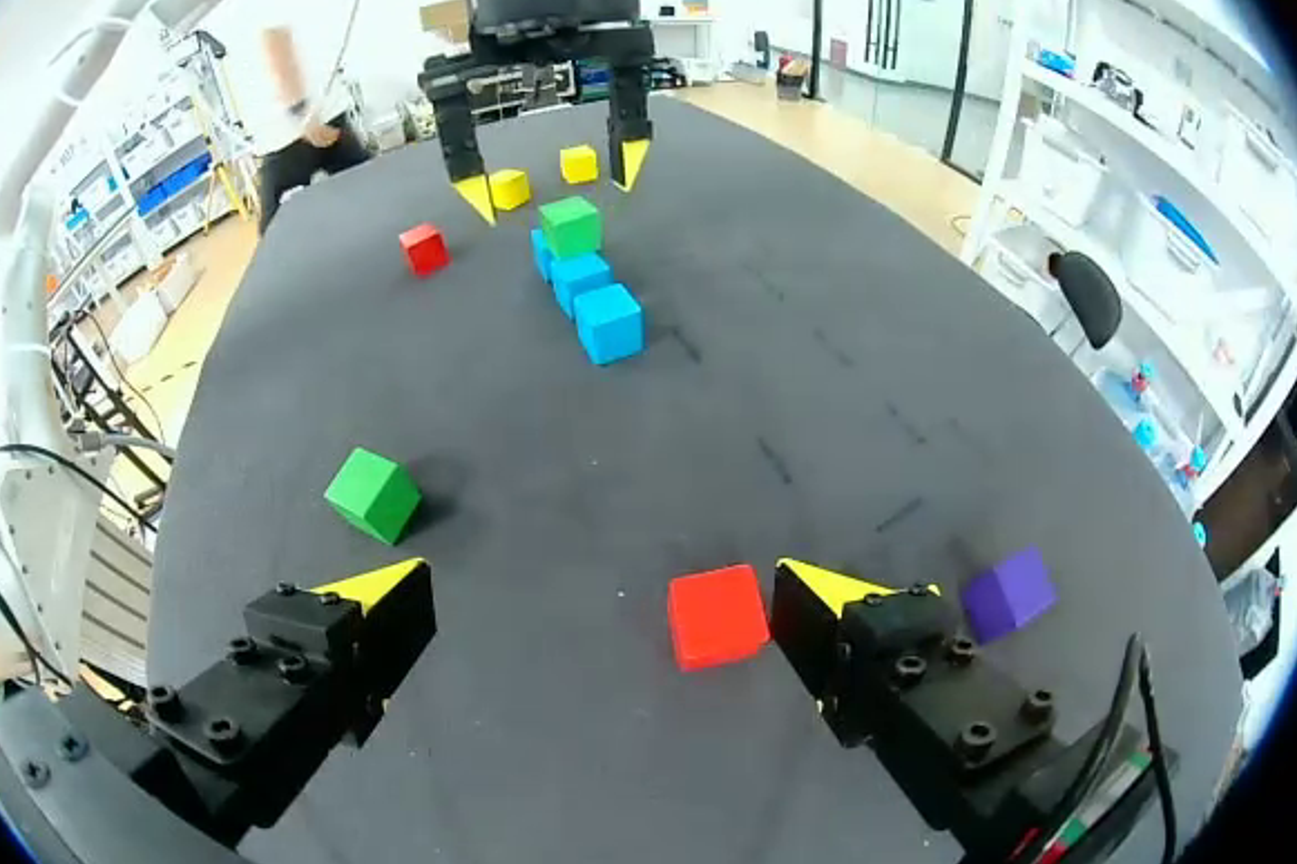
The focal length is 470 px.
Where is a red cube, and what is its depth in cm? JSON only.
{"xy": [717, 608], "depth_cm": 14.7}
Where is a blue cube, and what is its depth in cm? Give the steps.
Location: (608, 315)
Edges: (601, 290), (622, 358)
Size in pixels = sqrt((622 - 601)^2 + (358 - 290)^2) = 71 px
True size: about 4.1 cm
Depth = focal length * true size / size in pixels = 470 * 4.1 / 71 = 27.1 cm
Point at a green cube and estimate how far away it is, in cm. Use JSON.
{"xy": [373, 494], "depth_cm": 18.5}
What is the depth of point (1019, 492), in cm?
18.9
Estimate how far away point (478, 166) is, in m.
0.234
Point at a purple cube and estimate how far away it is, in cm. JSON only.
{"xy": [1003, 597], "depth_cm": 13.3}
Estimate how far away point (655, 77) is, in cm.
337.5
